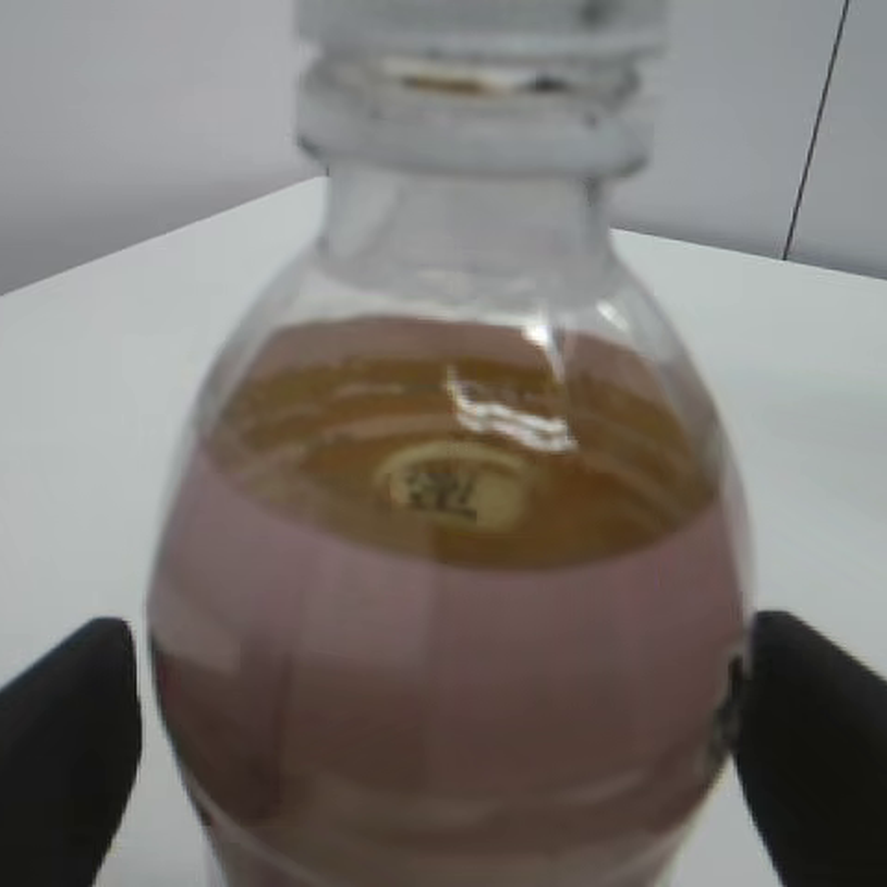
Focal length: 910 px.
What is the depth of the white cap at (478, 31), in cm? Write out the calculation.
True size: about 25.9 cm
Endpoints: (300, 31), (664, 31)
Size in the image = 664 - 300 = 364 px
Depth = focal length * true size / size in the image = 910 * 25.9 / 364 = 64.8 cm
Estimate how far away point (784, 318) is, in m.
0.506
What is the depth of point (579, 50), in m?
0.596
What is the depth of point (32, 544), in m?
0.309
